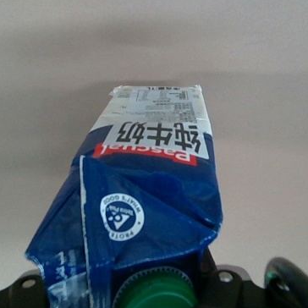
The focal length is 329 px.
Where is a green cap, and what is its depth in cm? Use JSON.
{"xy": [153, 304], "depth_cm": 10.3}
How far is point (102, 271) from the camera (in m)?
0.102
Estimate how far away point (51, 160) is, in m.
0.387
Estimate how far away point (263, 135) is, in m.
0.373
